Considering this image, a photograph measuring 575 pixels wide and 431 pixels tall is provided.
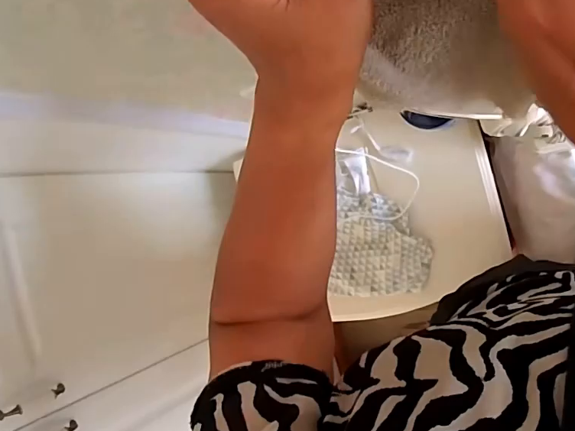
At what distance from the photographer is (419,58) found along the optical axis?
30.7 cm

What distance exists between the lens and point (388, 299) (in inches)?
34.61

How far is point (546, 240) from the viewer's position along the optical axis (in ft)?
2.59

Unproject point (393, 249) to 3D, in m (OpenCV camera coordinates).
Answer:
(0.200, 0.064, 0.874)

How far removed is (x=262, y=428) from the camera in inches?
9.81

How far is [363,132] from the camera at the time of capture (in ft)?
2.99

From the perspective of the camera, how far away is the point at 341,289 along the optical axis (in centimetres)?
93.1

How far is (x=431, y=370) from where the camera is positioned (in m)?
0.25

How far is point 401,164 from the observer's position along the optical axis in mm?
871

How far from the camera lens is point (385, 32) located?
27.2 cm
